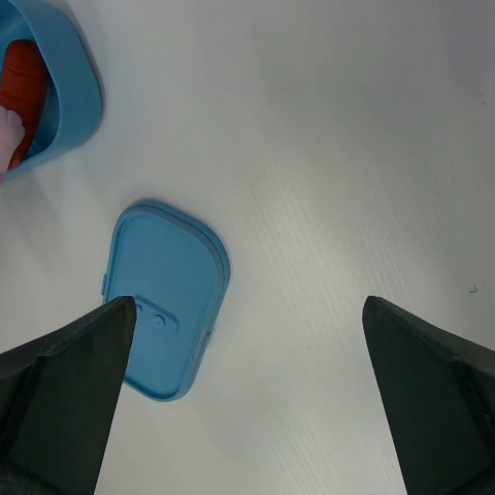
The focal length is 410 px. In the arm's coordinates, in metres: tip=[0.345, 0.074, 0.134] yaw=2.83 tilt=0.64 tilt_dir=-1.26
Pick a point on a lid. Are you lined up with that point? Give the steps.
Lid: pixel (169, 262)
Going straight down, the gripper lands at: (327, 218)
Error right in the image ~ -0.117 m
Error up in the image ~ -0.045 m
Image right, in the arm's axes = (cos(yaw), sin(yaw)) = (cos(2.83), sin(2.83)) = (-0.952, 0.307)
Image up, in the arm's axes = (-sin(yaw), cos(yaw)) = (-0.307, -0.952)
Move = error right * image right + error up * image up = -0.117 * (-0.952, 0.307) + (-0.045) * (-0.307, -0.952) = (0.125, 0.007) m
Goal = tip + move = (0.345, 0.074) + (0.125, 0.007) = (0.470, 0.081) m
Length of the move = sqrt(0.125**2 + 0.007**2) = 0.125 m
Lined up (within 0.02 m)? 0.125 >= 0.02, so no
